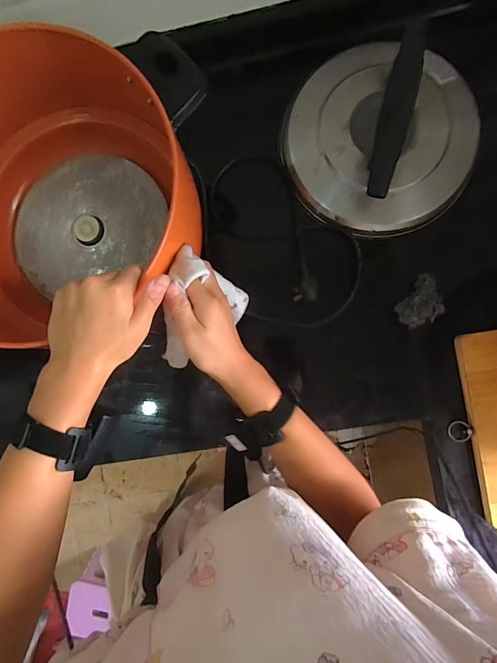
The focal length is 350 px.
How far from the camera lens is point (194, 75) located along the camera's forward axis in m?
0.383

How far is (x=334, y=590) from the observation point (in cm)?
19.8

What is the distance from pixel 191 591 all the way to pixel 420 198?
0.543 m

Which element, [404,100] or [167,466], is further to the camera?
[167,466]

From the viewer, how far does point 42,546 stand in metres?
0.271

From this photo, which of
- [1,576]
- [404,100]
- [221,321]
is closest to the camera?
[1,576]

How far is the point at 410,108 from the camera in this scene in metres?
0.457

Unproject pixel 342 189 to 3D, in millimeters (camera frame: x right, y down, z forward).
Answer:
(137, -207, 527)

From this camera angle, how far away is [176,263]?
1.189 ft

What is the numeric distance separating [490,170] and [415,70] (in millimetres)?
424

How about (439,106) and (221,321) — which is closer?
(221,321)

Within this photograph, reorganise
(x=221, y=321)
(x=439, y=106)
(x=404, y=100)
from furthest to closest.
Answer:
(x=439, y=106)
(x=404, y=100)
(x=221, y=321)

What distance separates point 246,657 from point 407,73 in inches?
23.51

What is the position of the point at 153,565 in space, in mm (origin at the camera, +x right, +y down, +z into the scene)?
(-105, 259, 385)

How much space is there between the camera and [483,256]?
815 millimetres

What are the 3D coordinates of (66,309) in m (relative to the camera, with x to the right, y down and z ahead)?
(-0.159, -0.019, 0.307)

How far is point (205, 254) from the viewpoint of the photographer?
1.833 ft

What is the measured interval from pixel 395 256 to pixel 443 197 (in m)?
0.102

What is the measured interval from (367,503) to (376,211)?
0.394 meters

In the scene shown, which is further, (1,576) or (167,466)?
(167,466)

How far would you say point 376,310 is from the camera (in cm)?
55.1

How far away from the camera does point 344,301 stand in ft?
1.792

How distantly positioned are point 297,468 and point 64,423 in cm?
21.9
